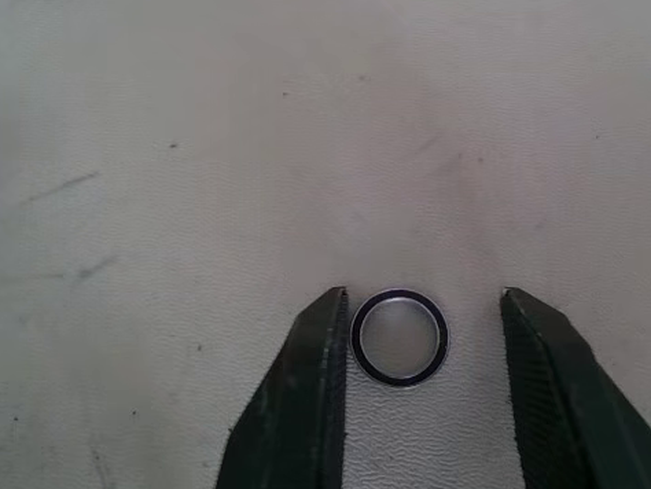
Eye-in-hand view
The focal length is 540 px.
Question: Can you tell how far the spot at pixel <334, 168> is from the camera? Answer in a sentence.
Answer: The range from the camera to the spot at pixel <334, 168> is 4.7 inches.

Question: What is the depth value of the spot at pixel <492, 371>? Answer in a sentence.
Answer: The range from the camera to the spot at pixel <492, 371> is 4.1 inches.

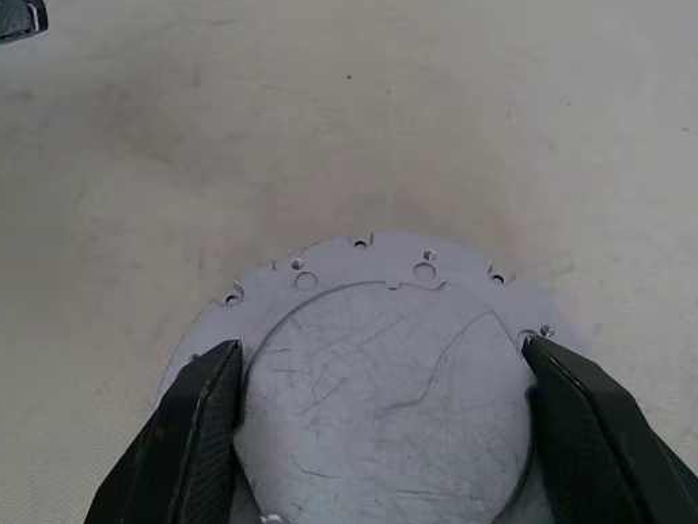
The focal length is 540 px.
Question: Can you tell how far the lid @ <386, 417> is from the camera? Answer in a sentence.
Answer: The range from the camera to the lid @ <386, 417> is 3.6 inches.

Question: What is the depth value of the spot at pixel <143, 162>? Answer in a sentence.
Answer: The range from the camera to the spot at pixel <143, 162> is 7.3 inches.

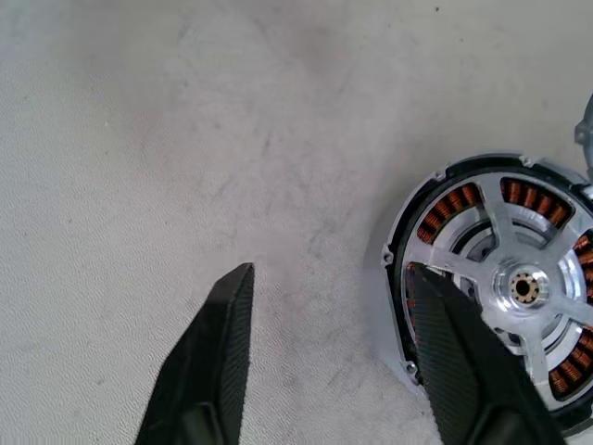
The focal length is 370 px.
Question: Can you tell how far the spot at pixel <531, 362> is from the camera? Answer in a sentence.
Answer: The range from the camera to the spot at pixel <531, 362> is 4.3 inches.

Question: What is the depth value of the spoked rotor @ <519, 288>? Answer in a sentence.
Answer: The range from the camera to the spoked rotor @ <519, 288> is 4.4 inches.

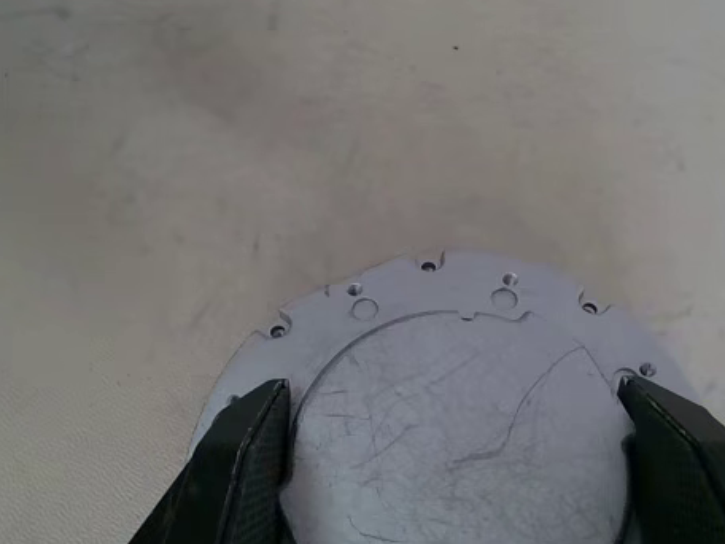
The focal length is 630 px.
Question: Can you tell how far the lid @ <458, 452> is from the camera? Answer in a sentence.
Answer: The range from the camera to the lid @ <458, 452> is 3.7 inches.

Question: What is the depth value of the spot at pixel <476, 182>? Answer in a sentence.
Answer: The range from the camera to the spot at pixel <476, 182> is 6.7 inches.

